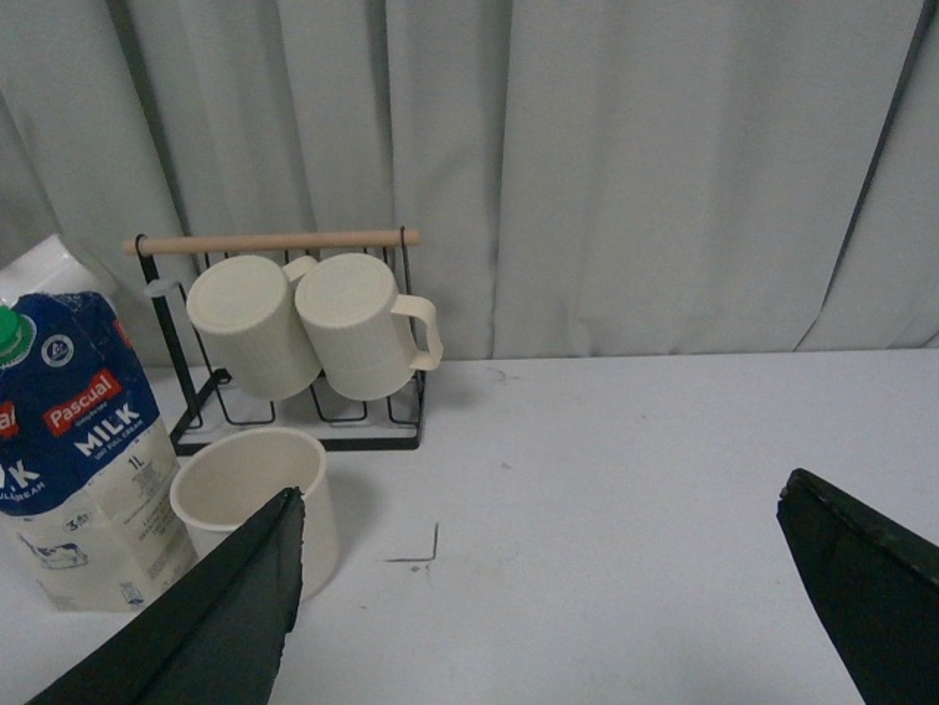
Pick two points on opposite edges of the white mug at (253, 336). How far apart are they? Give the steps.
True span ≈ 11.6 cm
Opposite edges: (249, 255), (257, 396)
Span in pixels = sqrt((257 - 249)^2 + (396 - 255)^2) = 141 px
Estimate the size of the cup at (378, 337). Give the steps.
True span ≈ 11.7 cm
Opposite edges: (341, 254), (400, 386)
Span in pixels = sqrt((400 - 341)^2 + (386 - 254)^2) = 145 px
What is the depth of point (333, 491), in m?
0.477
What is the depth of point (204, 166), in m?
0.523
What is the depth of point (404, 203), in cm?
51.4
